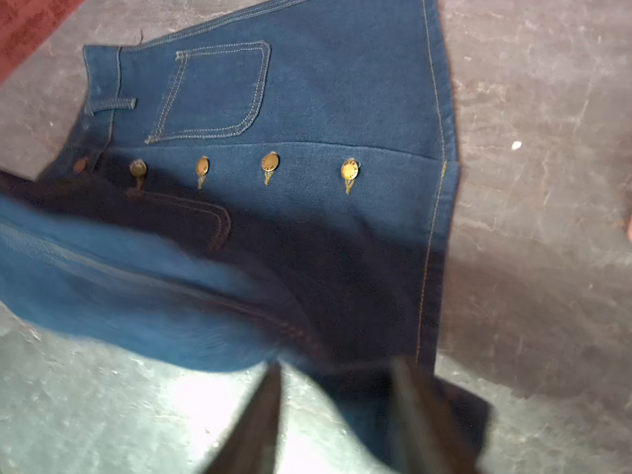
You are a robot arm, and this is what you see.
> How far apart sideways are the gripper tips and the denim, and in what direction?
Compared with the fingertips, the denim sits off to the side by 0.043 metres left.
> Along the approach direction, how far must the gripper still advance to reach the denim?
Along the tool axis, the denim sits beyond the tool tip by 0.286 metres.
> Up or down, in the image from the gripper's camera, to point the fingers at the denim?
Per the wrist feed, pointing the jaws at the denim needs a move up.
